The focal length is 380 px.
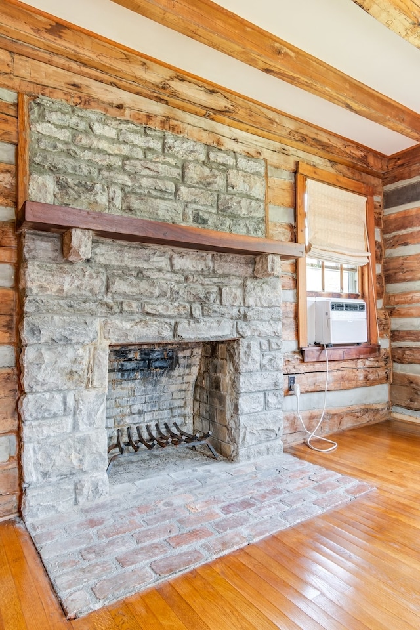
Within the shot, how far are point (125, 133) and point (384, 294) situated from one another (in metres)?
3.14

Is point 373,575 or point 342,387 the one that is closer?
point 373,575

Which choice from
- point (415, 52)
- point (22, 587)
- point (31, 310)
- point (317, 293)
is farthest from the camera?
point (317, 293)

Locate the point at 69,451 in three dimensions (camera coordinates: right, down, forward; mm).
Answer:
(-787, 762, 2141)

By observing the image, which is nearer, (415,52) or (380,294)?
(415,52)

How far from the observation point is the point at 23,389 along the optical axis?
2.06m

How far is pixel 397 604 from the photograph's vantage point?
147 centimetres

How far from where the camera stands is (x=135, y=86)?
2.46m

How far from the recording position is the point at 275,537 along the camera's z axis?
190cm

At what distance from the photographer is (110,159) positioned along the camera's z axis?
7.77ft

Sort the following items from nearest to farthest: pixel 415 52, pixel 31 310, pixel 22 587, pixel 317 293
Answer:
pixel 22 587, pixel 31 310, pixel 415 52, pixel 317 293

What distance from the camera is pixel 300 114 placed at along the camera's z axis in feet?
10.4

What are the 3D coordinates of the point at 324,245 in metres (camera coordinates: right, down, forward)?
(1.05, -0.64, 3.52)

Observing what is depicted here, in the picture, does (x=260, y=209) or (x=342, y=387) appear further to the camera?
(x=342, y=387)

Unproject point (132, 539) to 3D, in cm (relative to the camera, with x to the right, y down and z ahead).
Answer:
(-37, 109, 185)

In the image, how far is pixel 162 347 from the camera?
2807 mm

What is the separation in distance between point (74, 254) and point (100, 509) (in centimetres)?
141

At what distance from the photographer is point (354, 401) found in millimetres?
3809

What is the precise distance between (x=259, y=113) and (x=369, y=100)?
818 mm

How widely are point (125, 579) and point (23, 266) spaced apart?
5.19ft

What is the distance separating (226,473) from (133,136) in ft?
7.58

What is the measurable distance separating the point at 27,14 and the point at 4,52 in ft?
0.77

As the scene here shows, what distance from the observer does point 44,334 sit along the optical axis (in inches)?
82.3
